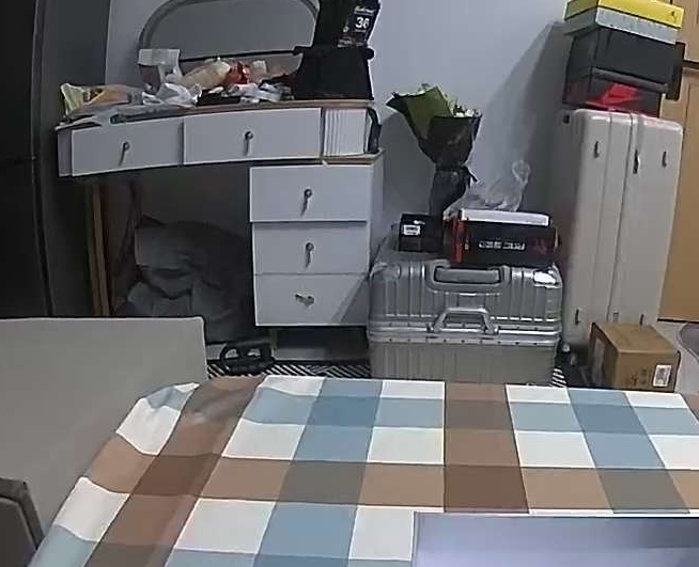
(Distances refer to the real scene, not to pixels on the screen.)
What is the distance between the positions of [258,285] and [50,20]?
110.2 centimetres

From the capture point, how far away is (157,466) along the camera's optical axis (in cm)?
53.6

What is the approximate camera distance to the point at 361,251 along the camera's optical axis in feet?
6.023

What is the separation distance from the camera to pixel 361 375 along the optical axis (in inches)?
70.72

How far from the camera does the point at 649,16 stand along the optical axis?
1.619m

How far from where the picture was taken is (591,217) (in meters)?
1.672

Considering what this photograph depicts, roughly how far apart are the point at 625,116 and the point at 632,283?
0.470 metres

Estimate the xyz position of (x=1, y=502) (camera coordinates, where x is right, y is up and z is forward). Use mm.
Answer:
(-280, -143, 441)

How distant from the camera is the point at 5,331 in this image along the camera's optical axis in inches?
30.38

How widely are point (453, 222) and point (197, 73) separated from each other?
0.908 metres

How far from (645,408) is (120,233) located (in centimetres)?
196.2

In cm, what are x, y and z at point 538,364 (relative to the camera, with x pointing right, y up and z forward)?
(46.5, -19.8, 157.3)

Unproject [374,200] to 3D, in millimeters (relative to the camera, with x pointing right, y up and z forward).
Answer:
(64, 237, 1876)

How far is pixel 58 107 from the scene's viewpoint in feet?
6.310

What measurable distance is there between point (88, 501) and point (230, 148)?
141.1cm

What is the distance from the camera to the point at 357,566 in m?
0.400

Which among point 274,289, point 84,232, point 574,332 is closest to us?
point 574,332

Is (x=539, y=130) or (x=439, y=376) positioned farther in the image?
(x=539, y=130)

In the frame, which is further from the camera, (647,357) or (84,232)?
(84,232)

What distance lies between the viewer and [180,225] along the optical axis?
2.139m

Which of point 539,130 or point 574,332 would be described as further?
point 539,130

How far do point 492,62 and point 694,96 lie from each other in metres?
0.708

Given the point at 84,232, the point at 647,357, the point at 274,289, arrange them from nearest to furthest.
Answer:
the point at 647,357
the point at 274,289
the point at 84,232
